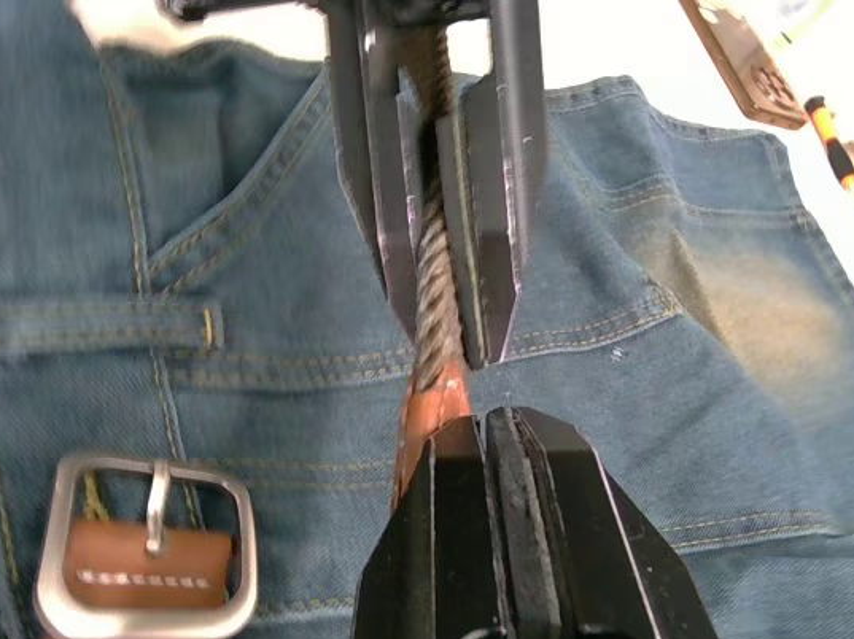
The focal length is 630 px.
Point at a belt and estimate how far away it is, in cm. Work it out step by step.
Pixel: (137, 619)
Opposite edges: (35, 605), (242, 626)
Span in pixels = √((242 - 35)² + (626 - 605)²) = 208 px
Physical span ≈ 3.8 cm
Depth = focal length · physical span / span in pixels = 630 · 3.8 / 208 = 11.5 cm
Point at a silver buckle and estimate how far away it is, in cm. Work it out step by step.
Pixel: (70, 620)
Opposite edges: (43, 548), (255, 548)
Span in pixels = 255 - 43 = 212 px
Physical span ≈ 4.1 cm
Depth = focal length · physical span / span in pixels = 630 · 4.1 / 212 = 12.2 cm
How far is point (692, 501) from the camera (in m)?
0.250
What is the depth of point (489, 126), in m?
0.103
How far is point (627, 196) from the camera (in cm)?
33.3
